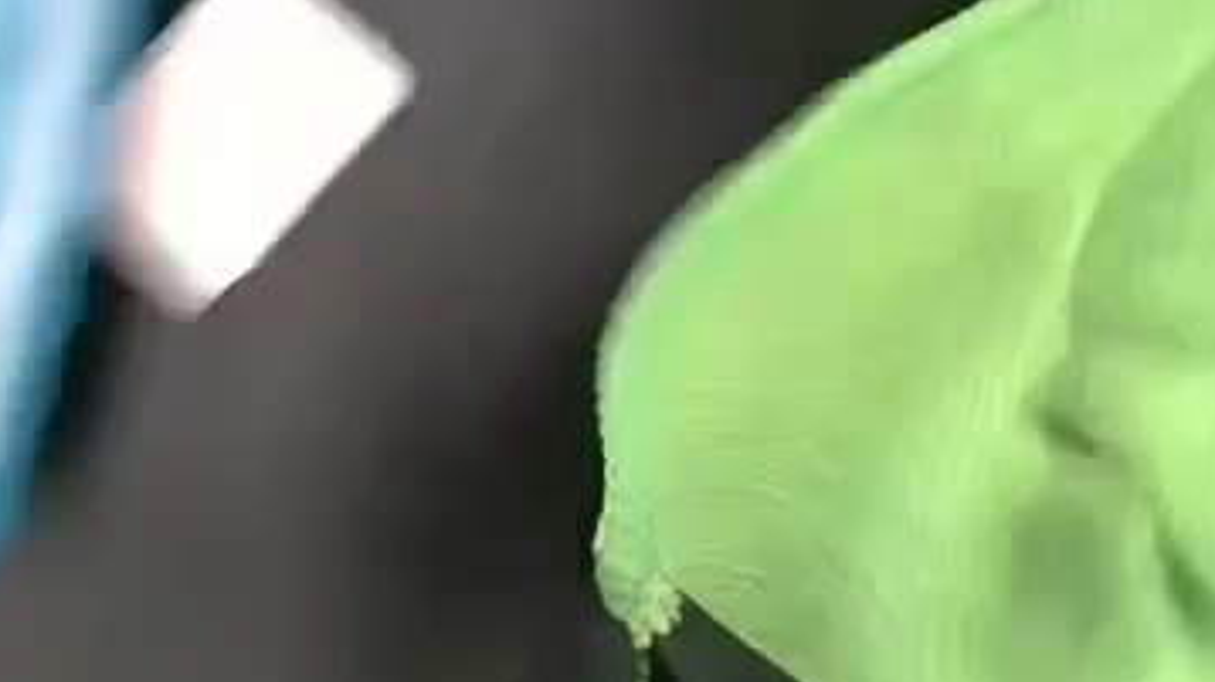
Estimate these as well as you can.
**Question:** To grasp the white tag located at <269, 86>, what opening width is needed?
**Answer:** 3.5 centimetres

**Question:** The white tag located at <269, 86>: how long?
**Answer:** 5.7 centimetres

**Question:** In this picture, how far from the camera is the towel located at <1108, 361>?
**Answer:** 16.7 centimetres

